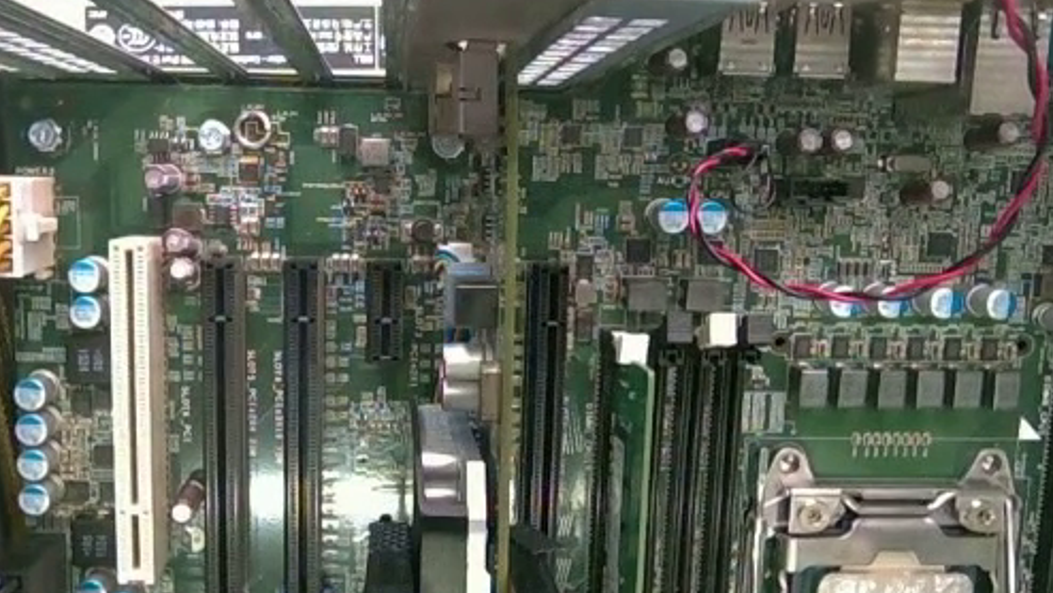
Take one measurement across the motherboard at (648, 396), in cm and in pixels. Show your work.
True size: about 26.4 cm
Endpoints: (46, 390), (1050, 401)
Size in the image = sqrt((1050 - 46)^2 + (401 - 390)^2) = 1004 px
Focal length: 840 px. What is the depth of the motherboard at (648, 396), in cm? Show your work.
Distance = focal length * true size / size in the image = 840 * 26.4 / 1004 = 22.1 cm
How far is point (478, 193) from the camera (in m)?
0.212
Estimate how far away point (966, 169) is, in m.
0.215
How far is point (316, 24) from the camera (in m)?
0.141
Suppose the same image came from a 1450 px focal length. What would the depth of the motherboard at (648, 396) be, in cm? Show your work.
Distance = focal length * true size / size in the image = 1450 * 26.4 / 1004 = 38.1 cm
